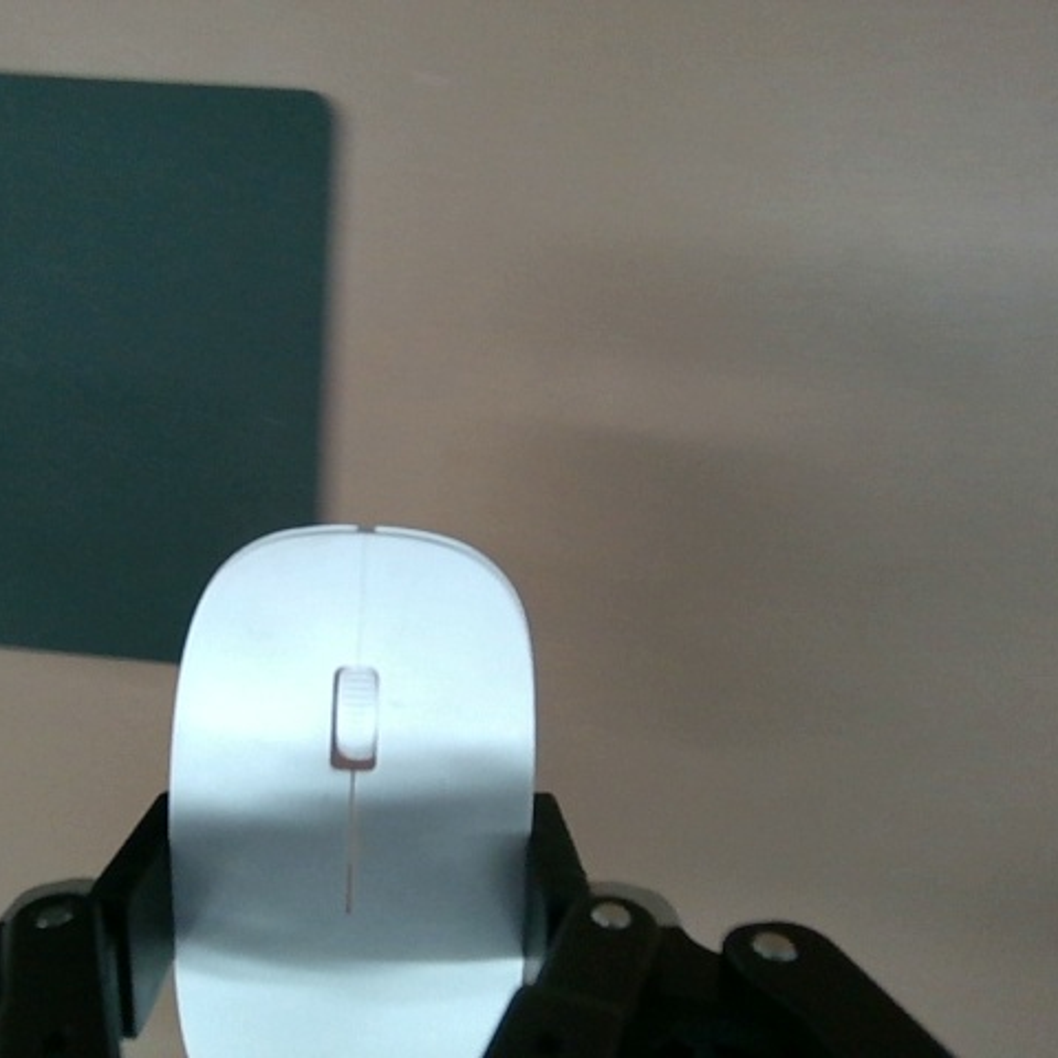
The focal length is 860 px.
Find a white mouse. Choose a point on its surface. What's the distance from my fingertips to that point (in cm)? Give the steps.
Where the fingertips would meet: pixel (354, 861), depth ≈ 16.4 cm
White mouse: pixel (353, 737), depth ≈ 13.3 cm
Ahead = object depth − fingertip depth = 13.3 − 16.4 = -3.1 cm
Right of the fingertips ≈ 0.2 cm
Down from the fingertips ≈ -3.1 cm
Straight-line distance = √(ahead² + right² + down²) = √((-3.1)² + 0.2² + (-3.1)²) = 4.4 cm
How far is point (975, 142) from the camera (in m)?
0.260
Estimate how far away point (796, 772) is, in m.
0.338
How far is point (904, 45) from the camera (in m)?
0.253
